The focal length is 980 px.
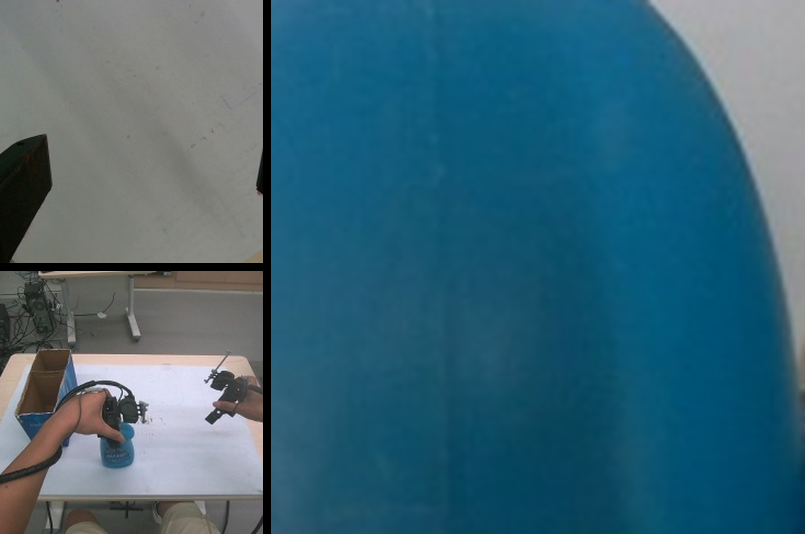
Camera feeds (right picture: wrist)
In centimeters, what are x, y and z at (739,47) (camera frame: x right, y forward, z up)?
(3.9, 22.4, 4.5)

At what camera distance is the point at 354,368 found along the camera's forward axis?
7.1 cm

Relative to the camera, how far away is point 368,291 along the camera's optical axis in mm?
73

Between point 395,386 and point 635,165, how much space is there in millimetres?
27

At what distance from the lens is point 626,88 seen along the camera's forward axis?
0.09 m

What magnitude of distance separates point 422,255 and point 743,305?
27 mm

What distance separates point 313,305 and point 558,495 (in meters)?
0.02

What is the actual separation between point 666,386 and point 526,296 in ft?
0.04

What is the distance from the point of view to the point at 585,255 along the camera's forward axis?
0.08 metres

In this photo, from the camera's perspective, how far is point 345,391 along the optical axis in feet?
0.23

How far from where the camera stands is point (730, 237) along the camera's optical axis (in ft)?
0.28

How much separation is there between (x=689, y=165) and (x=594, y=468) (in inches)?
1.07

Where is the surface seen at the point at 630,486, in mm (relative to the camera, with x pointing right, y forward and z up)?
(6, 75, -16)

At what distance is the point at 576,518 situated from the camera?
0.240 feet

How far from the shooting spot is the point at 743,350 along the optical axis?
0.08 m

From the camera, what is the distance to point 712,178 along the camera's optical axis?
88mm

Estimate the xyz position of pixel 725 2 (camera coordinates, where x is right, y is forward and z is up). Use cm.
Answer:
(3.6, 22.1, 5.4)
